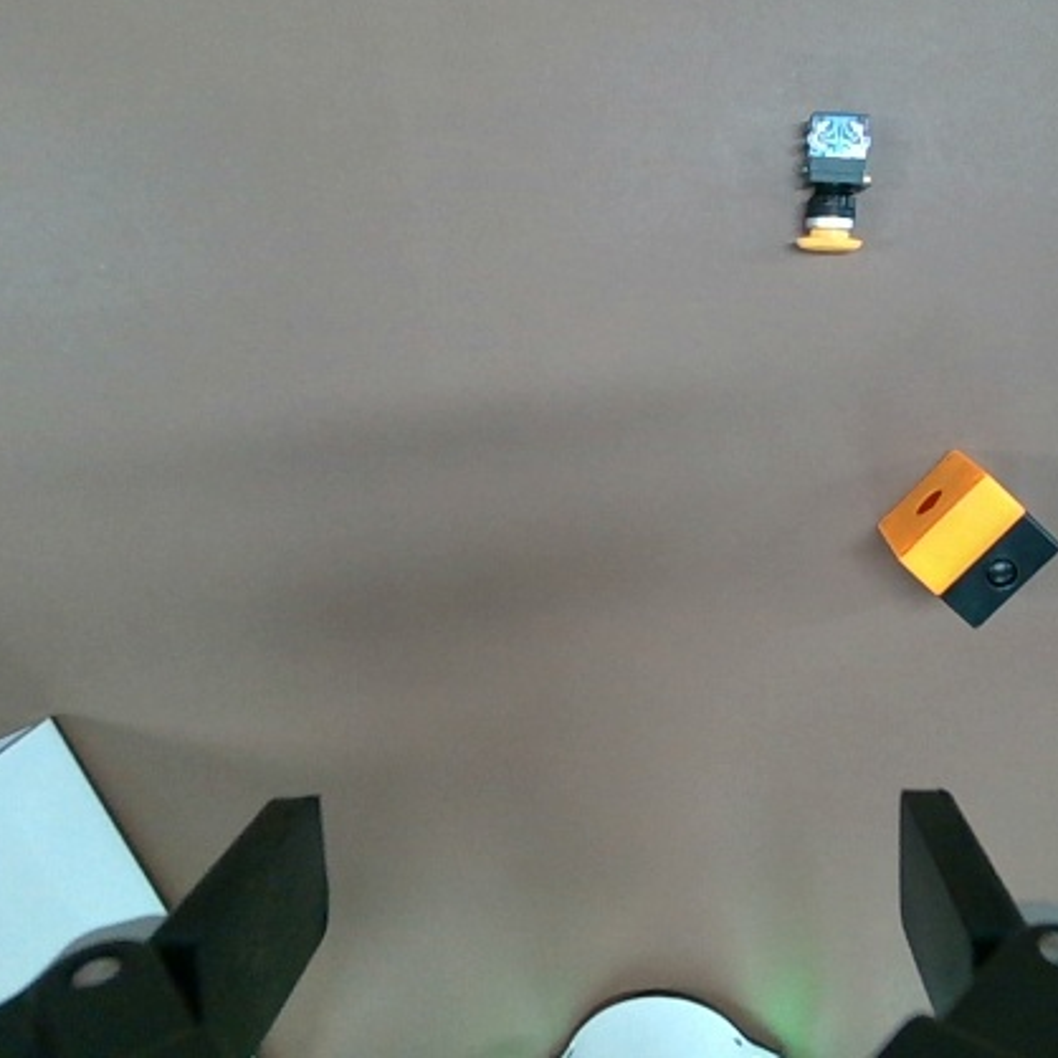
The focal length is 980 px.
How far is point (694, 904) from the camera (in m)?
0.700
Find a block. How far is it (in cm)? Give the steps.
Location: (960, 532)
Edge pixels: (914, 487), (1017, 589)
Size in the image = sqrt((1017 - 914)^2 + (589 - 487)^2) = 145 px
True size: about 8.8 cm
Distance from the camera = focal length * true size / size in the image = 980 * 8.8 / 145 = 59.5 cm
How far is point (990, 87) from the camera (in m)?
0.579
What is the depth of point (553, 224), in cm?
60.1
